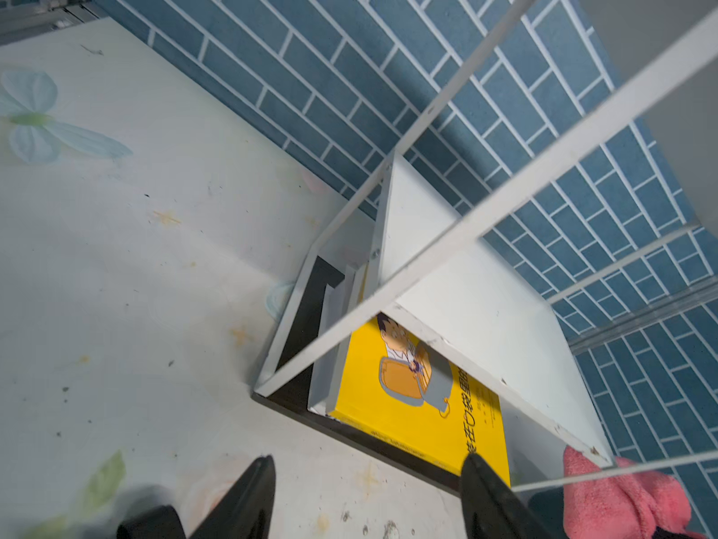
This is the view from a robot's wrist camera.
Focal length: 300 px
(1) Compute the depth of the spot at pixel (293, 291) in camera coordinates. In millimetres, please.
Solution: 354 millimeters
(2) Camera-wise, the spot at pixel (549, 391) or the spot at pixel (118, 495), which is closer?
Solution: the spot at pixel (118, 495)
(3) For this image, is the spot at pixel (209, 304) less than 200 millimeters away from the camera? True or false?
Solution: false
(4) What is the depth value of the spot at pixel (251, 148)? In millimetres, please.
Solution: 463 millimeters
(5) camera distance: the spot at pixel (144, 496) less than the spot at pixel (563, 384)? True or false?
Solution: true
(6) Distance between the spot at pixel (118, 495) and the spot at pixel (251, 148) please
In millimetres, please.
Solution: 409 millimeters
